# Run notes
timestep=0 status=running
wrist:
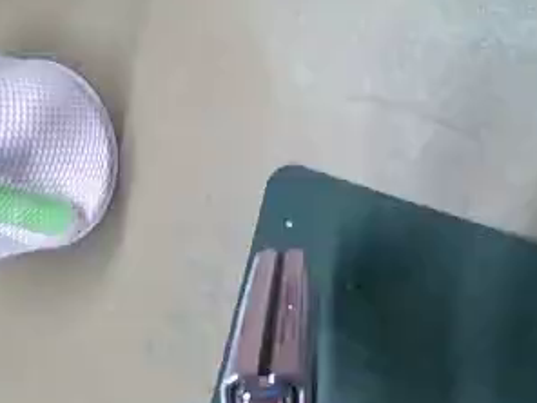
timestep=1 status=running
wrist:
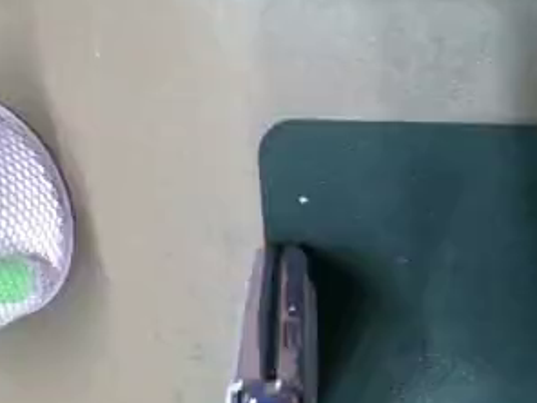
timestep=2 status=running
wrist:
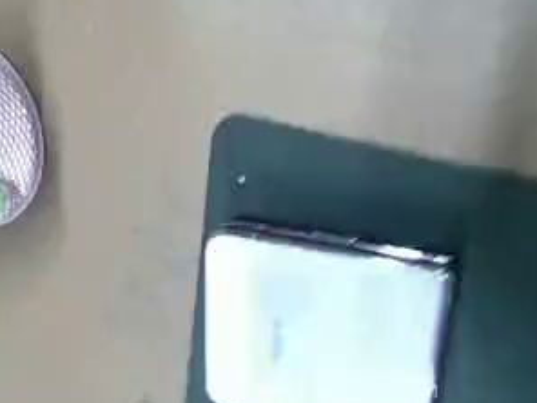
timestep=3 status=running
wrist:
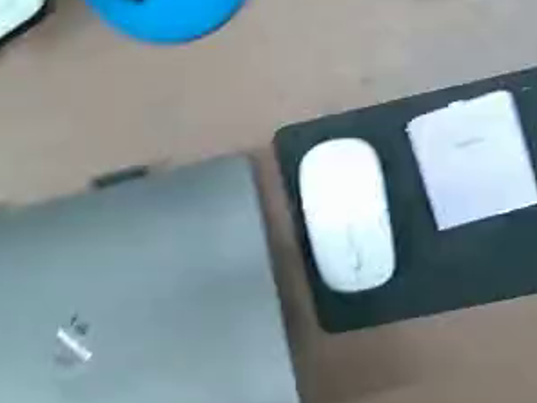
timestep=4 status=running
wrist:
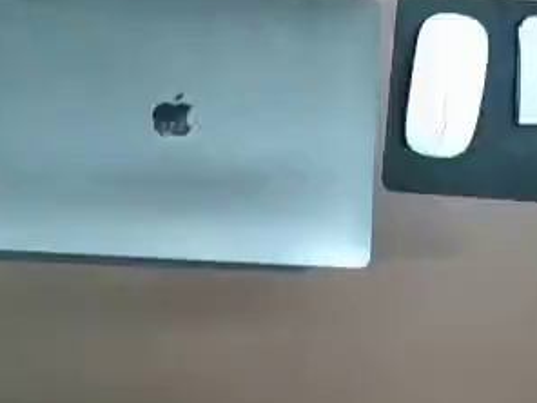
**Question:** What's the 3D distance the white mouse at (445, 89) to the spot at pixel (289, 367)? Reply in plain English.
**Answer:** A straight line from the white mouse at (445, 89) to the spot at pixel (289, 367) would be 275 mm long.

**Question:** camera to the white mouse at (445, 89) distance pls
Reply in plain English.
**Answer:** Relative to the camera, the white mouse at (445, 89) sits at a depth of 548 mm.

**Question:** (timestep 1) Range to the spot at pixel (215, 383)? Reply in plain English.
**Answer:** The spot at pixel (215, 383) lies at roughly 236 mm from the camera.

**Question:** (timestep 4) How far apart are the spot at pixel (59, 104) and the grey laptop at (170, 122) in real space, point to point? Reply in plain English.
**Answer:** The real-world distance between the spot at pixel (59, 104) and the grey laptop at (170, 122) is approximately 83 mm.

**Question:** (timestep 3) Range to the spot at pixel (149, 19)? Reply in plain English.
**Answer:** The z-distance from the camera to the spot at pixel (149, 19) is 514 mm.

